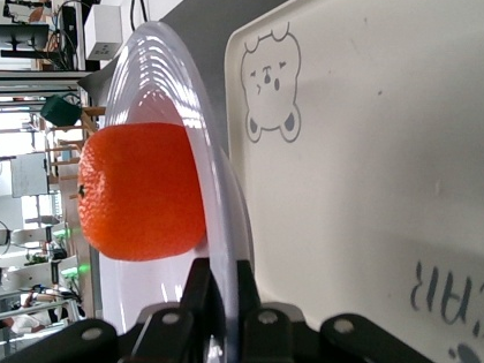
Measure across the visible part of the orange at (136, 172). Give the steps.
Physical size ≈ 6.3 cm
Endpoints: (130, 124), (147, 259)
Apparent size = √((147 − 130)² + (259 − 124)²) = 136 px
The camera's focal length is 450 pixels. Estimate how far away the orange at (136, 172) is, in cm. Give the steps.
Distance from the camera = focal length × physical size / apparent size = 450 × 6.3 / 136 = 20.8 cm
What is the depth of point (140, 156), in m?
0.199
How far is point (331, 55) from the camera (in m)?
0.319
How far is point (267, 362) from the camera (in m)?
0.093
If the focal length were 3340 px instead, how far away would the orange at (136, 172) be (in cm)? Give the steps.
Distance from the camera = focal length × physical size / apparent size = 3340 × 6.3 / 136 = 154.7 cm
